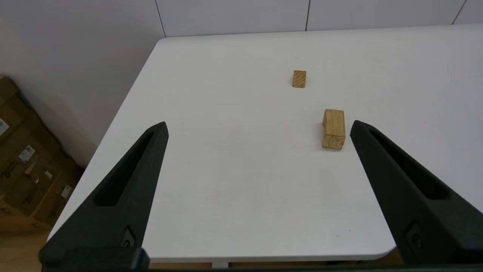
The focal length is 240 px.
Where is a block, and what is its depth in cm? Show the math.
Position in the image: (333, 122)
Endpoints: (333, 109), (333, 149)
Size in pixels = 149 - 109 = 40 px
True size ~ 6.5 cm
Depth = focal length * true size / size in pixels = 240 * 6.5 / 40 = 39.0 cm
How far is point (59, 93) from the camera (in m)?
0.87
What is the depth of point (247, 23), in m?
0.67
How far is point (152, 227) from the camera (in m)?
0.30
